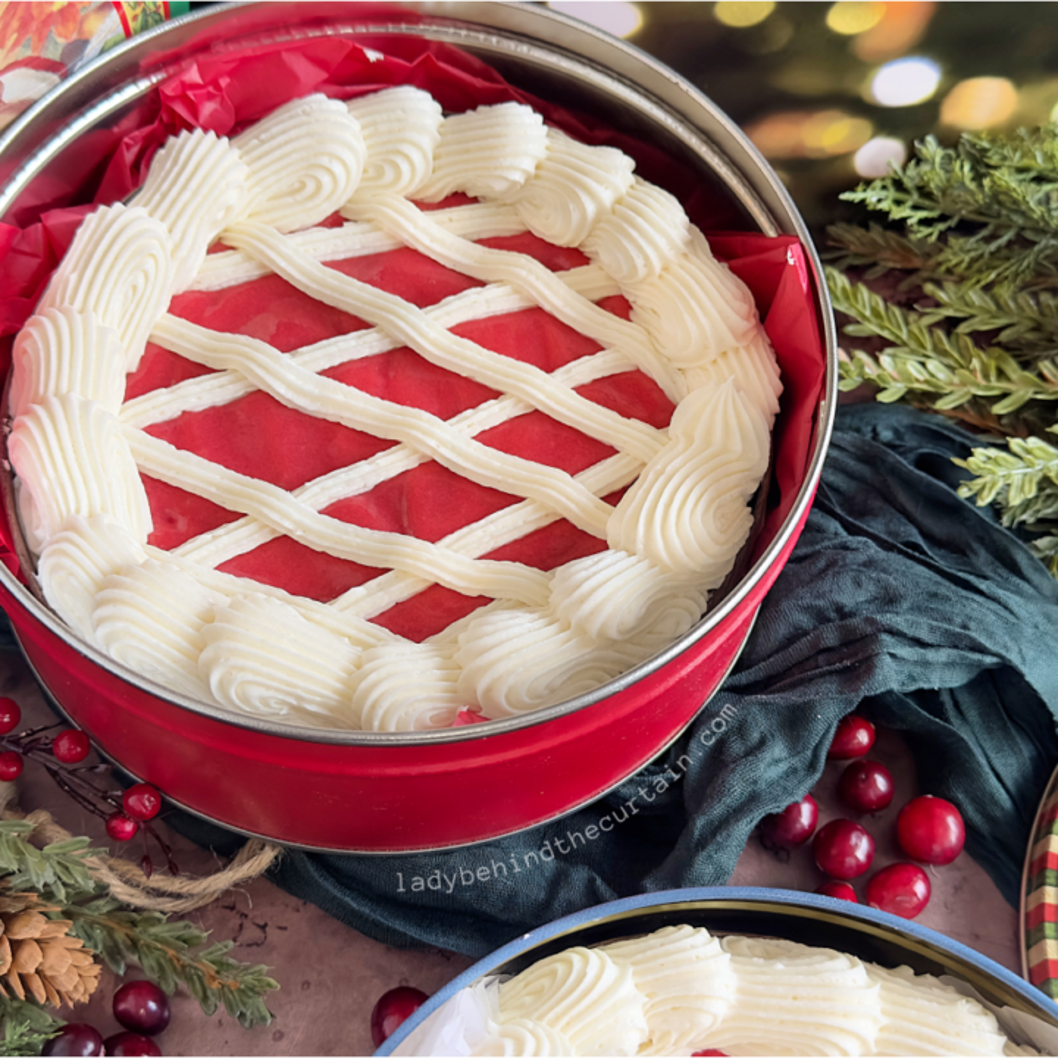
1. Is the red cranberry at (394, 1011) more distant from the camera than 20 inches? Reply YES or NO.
NO
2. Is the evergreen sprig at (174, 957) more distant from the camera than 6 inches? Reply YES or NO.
YES
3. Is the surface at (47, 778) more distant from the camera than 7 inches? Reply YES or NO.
YES
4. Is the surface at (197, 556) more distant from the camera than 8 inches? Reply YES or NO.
YES
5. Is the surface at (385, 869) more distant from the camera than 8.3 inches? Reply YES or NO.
YES
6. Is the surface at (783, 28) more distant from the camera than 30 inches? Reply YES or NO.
NO
